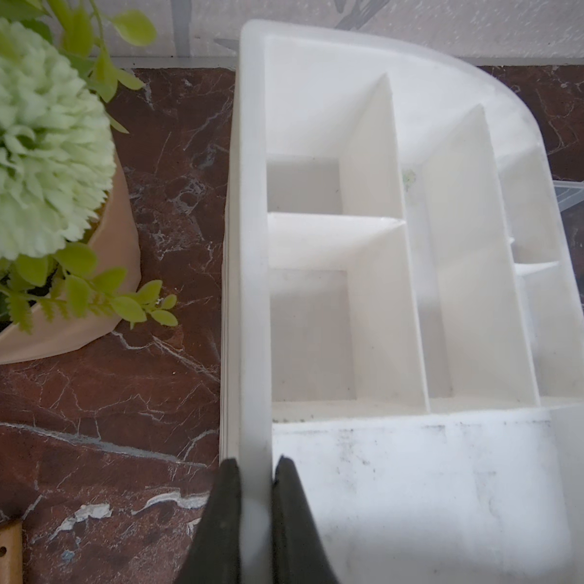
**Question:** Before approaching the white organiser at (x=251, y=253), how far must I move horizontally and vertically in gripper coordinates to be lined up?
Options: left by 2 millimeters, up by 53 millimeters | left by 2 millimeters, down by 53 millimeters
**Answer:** left by 2 millimeters, up by 53 millimeters

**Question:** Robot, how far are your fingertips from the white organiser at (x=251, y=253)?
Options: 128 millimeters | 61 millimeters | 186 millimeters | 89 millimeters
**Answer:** 61 millimeters

